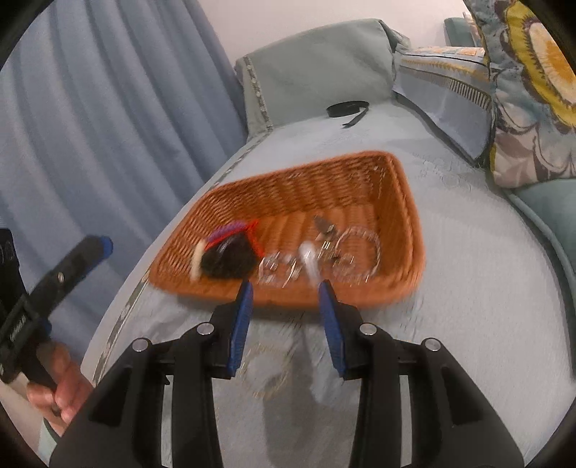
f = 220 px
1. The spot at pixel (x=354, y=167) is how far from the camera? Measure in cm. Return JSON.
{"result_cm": 25.3}
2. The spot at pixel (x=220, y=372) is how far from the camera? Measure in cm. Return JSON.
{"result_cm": 6.2}
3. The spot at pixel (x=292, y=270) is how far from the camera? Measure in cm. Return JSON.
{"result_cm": 22.1}
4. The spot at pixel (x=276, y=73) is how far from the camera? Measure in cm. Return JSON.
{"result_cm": 86.5}
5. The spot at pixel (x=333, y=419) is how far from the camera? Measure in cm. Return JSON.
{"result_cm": 11.5}
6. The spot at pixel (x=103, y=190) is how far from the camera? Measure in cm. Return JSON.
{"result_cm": 43.7}
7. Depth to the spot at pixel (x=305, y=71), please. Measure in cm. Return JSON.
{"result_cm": 82.3}
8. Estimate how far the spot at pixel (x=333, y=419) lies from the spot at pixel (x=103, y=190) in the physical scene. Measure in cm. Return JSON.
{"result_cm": 66.6}
